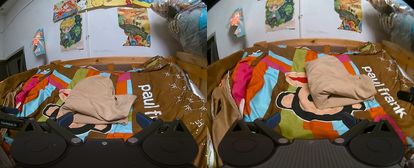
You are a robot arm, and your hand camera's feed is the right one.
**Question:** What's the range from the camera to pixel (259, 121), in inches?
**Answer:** 3.2

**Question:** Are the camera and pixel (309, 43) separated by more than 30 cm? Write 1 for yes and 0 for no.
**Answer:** 1

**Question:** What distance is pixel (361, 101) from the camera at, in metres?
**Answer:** 0.335

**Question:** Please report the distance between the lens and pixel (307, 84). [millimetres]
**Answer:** 450

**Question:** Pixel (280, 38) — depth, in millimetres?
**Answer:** 685

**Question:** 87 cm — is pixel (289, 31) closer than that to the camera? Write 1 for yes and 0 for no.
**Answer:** 1

